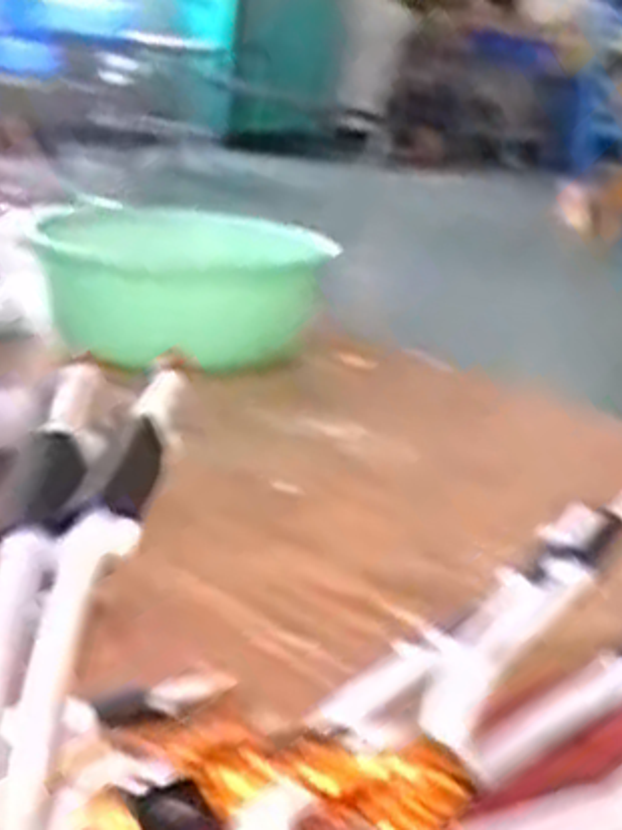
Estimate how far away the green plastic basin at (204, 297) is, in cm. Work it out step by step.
Edge pixels: (28, 243), (341, 251)
Actual size ≈ 30.2 cm
Size in pixels = √((341 − 28)² + (251 − 243)²) = 313 px
Focal length ≈ 1460 px
Depth = focal length × actual size / size in pixels = 1460 × 30.2 / 313 = 140.9 cm
